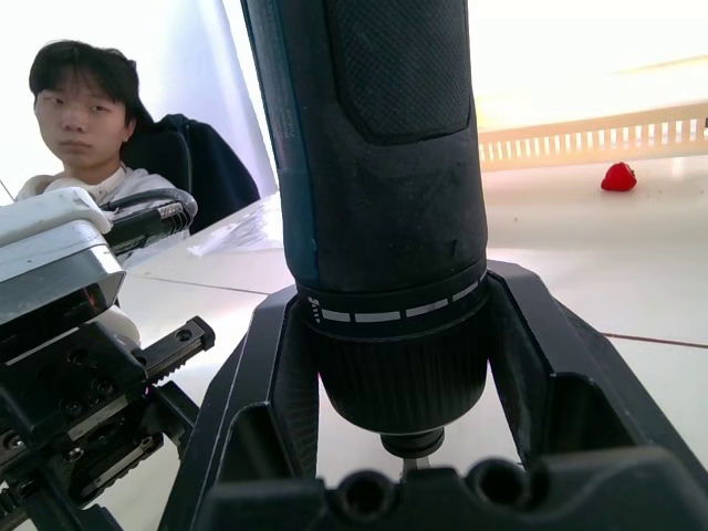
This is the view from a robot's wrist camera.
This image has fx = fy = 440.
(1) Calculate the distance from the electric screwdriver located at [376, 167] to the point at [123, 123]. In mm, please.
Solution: ~1149 millimeters
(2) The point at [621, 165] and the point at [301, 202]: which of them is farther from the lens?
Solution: the point at [621, 165]
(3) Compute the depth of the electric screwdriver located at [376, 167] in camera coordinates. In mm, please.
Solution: ~66 millimeters
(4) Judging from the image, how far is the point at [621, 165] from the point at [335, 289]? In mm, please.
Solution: ~425 millimeters
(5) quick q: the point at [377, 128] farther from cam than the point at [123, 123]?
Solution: no
